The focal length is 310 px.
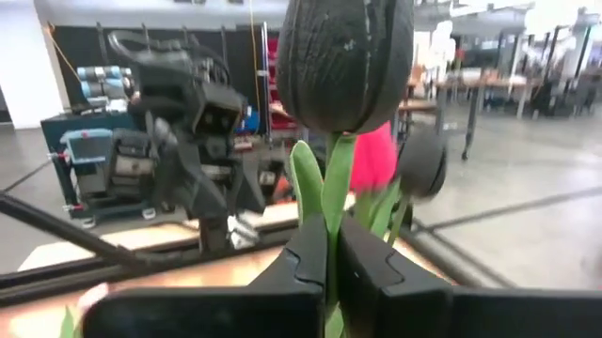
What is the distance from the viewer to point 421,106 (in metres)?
3.46

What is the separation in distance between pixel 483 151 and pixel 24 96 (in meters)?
6.37

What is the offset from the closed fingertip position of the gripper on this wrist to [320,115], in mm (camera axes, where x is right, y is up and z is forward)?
(-5, 35, -15)

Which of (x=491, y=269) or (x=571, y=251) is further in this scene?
(x=571, y=251)

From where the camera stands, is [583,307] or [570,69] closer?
[583,307]

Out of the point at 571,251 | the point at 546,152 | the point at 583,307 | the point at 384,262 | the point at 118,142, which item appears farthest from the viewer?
the point at 546,152

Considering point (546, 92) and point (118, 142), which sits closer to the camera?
point (118, 142)

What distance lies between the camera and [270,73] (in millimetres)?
4183

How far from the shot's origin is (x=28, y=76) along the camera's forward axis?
419.3 cm

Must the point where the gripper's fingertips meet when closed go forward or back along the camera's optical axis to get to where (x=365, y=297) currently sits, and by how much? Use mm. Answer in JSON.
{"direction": "back", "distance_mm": 43}

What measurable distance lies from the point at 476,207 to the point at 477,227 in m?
0.35

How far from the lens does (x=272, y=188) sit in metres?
0.37

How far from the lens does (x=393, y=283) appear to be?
0.197 feet

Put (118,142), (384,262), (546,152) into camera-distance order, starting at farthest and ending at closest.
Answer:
(546,152), (118,142), (384,262)

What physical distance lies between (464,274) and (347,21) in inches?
21.03

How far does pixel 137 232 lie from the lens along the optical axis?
66.1 cm

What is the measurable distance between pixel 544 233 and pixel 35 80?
611.2 centimetres

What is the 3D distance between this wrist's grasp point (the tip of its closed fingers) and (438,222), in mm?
2534

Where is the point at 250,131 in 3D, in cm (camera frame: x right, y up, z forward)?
(-74.3, 56.0, 437.2)

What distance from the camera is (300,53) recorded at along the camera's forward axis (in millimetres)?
90

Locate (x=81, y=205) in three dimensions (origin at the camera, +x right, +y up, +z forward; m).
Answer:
(-1.737, -0.269, 2.371)

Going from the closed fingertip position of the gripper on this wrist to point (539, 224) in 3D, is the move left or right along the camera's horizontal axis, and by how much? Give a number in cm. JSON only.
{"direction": "right", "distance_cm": 180.6}

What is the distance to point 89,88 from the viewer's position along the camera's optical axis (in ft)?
7.14

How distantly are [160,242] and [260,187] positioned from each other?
422 millimetres

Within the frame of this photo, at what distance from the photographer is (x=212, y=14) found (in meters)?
4.16

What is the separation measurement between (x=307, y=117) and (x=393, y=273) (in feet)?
0.18

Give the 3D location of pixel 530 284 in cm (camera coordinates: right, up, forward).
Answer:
(128.8, -64.7, 170.8)
